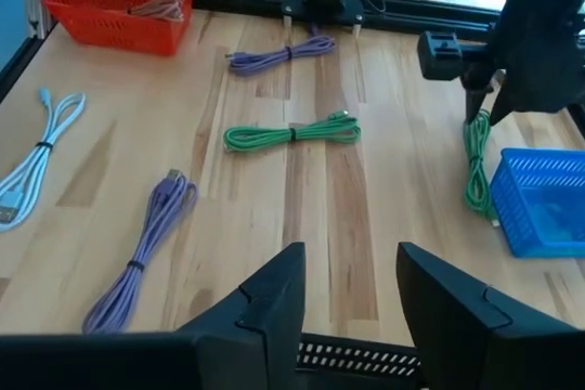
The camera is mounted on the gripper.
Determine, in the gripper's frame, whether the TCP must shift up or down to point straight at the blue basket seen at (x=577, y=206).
down
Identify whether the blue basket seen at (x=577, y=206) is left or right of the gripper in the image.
right
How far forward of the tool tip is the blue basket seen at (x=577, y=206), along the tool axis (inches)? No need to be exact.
11 inches
